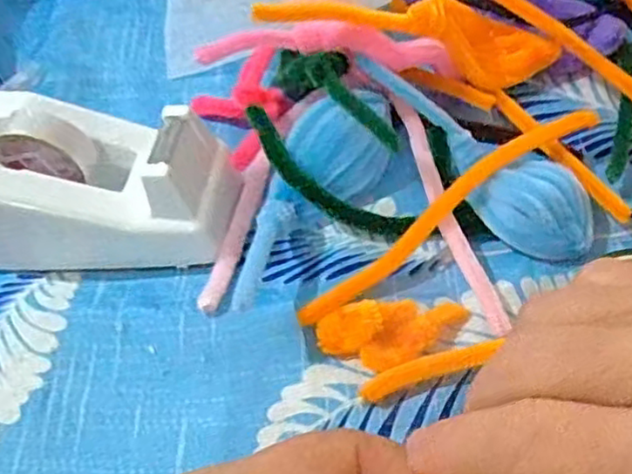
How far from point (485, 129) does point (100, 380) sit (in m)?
0.179

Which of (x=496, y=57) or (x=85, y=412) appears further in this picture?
(x=496, y=57)

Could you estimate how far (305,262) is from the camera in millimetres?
266

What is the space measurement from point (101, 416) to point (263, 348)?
0.057m

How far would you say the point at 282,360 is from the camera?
0.795ft

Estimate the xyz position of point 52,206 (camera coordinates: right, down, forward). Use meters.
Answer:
(-0.088, -0.009, 0.264)

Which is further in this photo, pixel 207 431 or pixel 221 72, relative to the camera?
pixel 221 72

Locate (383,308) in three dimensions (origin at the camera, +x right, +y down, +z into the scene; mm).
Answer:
(24, 25, 231)

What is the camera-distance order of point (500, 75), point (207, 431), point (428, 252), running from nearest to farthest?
1. point (207, 431)
2. point (428, 252)
3. point (500, 75)

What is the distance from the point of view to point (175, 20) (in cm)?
36.9

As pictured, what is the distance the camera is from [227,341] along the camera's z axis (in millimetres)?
250

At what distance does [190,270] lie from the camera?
0.276 metres

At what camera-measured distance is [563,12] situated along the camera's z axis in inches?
12.33

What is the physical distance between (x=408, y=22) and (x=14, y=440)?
0.206 meters

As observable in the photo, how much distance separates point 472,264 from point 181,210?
0.346 feet

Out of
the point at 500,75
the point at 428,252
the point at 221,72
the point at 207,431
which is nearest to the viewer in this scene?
the point at 207,431

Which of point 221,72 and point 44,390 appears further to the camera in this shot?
point 221,72

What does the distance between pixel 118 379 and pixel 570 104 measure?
216 millimetres

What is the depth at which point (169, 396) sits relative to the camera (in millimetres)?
244

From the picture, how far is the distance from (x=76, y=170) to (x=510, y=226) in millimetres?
157

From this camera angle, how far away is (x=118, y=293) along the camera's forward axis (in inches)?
10.76

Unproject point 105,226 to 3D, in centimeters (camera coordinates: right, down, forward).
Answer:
(-7.3, -0.2, 26.9)

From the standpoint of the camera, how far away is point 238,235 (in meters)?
0.273
